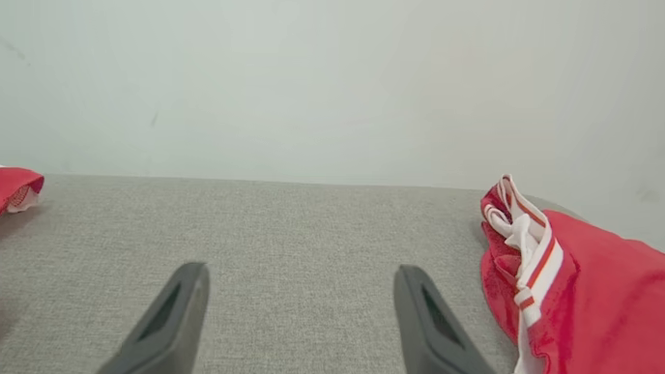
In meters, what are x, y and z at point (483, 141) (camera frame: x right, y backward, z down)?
(0.208, -0.678, -0.062)

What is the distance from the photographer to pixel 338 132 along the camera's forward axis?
0.644 metres

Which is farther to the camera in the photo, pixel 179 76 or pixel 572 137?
pixel 572 137

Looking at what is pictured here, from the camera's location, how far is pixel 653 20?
25.19 inches

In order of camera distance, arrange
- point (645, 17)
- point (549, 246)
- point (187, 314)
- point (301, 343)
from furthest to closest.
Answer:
point (645, 17) → point (549, 246) → point (301, 343) → point (187, 314)

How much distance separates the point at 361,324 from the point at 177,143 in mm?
441

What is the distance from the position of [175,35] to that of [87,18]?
3.98 inches

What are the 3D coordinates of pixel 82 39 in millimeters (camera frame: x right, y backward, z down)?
(-296, -554, -175)

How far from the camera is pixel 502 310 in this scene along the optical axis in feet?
0.953

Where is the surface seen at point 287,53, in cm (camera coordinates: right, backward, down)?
(-5.6, -59.1, -16.2)

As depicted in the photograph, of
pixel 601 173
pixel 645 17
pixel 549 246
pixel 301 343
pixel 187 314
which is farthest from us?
pixel 601 173

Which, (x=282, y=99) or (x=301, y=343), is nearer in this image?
(x=301, y=343)

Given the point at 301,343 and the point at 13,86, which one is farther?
the point at 13,86

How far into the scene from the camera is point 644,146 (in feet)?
2.371

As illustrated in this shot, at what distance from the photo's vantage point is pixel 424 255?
34.3cm

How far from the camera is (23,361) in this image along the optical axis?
20.7 cm

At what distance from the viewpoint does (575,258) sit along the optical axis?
0.952 ft

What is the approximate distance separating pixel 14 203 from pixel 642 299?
405 millimetres

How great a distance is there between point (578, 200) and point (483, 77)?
26.2cm

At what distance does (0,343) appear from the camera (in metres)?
0.214

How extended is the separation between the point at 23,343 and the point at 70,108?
1.464ft

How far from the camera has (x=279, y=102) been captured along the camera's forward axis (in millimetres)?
617

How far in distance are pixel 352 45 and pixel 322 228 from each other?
0.316 metres
